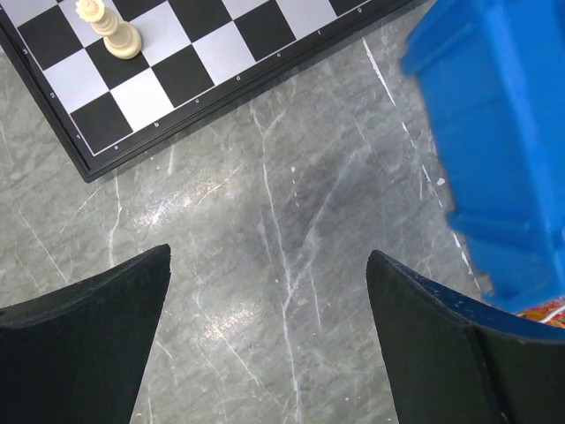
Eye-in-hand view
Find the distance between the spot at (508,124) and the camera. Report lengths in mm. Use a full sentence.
The spot at (508,124) sits 197 millimeters from the camera.
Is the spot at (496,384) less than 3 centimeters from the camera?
Nope.
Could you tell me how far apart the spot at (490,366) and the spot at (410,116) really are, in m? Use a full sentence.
Going straight from the spot at (490,366) to the spot at (410,116) covers 0.263 meters.
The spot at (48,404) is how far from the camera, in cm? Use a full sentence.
Along the camera's viewing axis, the spot at (48,404) is 7.4 centimeters out.
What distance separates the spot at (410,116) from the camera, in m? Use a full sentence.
From the viewpoint of this photo, the spot at (410,116) is 0.290 meters away.
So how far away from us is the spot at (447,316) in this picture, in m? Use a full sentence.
Relative to the camera, the spot at (447,316) sits at a depth of 0.078 meters.
